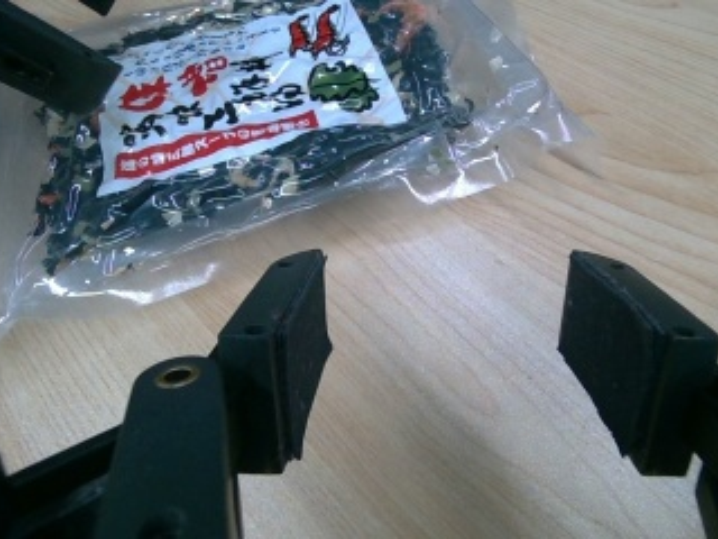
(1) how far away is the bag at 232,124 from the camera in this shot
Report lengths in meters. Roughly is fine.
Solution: 0.19 m
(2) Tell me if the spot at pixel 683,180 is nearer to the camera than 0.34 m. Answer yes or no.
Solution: yes
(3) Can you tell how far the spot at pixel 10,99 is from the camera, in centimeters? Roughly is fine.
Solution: 25 cm
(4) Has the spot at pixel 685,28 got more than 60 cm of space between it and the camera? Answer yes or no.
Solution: no
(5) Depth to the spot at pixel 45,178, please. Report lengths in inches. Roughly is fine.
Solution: 8 in
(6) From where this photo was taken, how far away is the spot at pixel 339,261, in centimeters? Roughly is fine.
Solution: 17 cm
